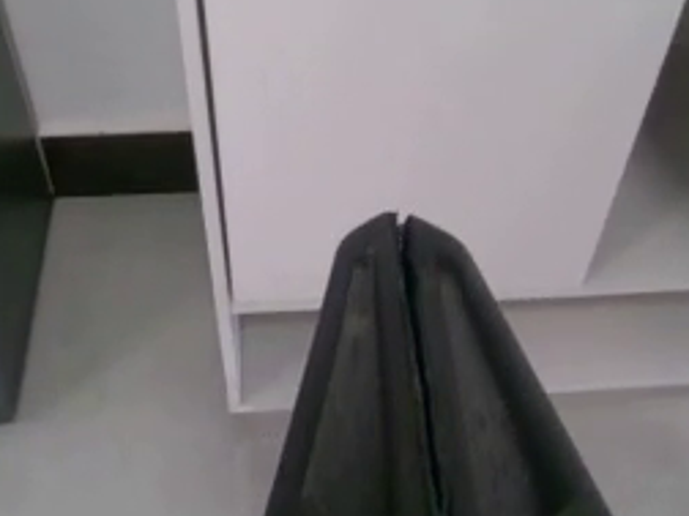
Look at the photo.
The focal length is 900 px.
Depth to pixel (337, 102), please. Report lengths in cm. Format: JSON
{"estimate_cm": 33.2}
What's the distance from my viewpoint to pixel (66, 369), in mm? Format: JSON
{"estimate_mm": 507}
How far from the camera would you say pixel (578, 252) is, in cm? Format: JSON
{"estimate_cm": 41.1}
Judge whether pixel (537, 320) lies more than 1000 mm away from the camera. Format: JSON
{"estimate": false}
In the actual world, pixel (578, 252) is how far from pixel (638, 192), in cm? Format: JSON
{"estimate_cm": 8.8}
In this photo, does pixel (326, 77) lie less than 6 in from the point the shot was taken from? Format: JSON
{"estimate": false}
